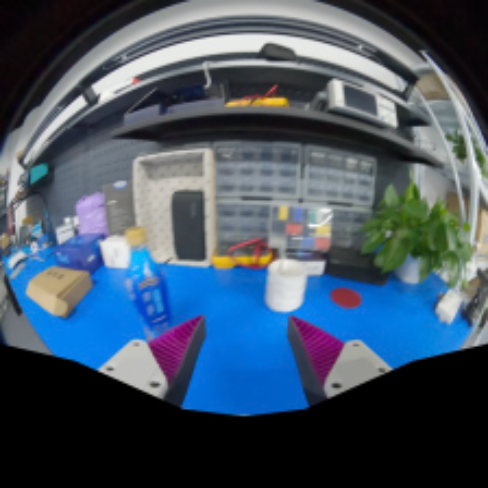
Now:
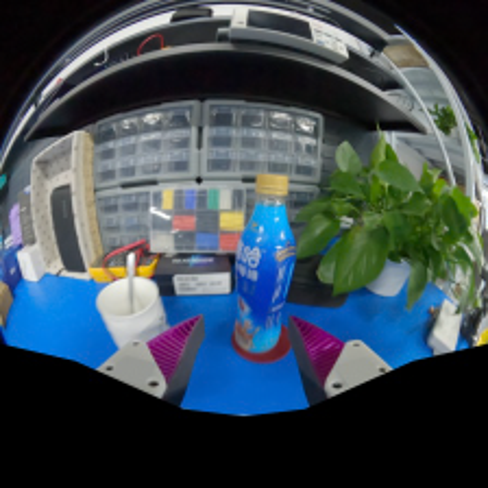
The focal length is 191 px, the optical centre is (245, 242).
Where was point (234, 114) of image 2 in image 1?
[324, 157]
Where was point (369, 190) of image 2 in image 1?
[401, 216]
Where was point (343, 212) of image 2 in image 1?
[387, 228]
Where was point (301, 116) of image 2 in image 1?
[364, 160]
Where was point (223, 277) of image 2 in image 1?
[320, 264]
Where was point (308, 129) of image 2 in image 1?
[367, 169]
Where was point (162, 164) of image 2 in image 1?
[275, 187]
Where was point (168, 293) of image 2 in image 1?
hidden
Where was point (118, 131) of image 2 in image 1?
[238, 156]
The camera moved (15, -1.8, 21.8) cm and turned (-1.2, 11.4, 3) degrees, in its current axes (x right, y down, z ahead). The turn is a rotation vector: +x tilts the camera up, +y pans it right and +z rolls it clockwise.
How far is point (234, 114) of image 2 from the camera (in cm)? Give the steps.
Match in image 1: (324, 157)
Lens distortion: too large to triangulate
Depth by eye ≈ 33.3 cm
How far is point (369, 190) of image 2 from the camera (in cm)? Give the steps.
Match in image 1: (401, 216)
Lens distortion: too large to triangulate
Depth by eye ≈ 25.3 cm
